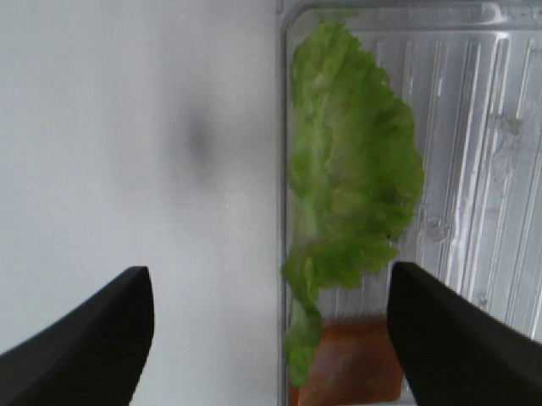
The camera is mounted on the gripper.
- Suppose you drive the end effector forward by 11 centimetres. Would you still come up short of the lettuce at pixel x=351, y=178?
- no
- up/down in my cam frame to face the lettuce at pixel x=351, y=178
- up
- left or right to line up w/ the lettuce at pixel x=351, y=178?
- right
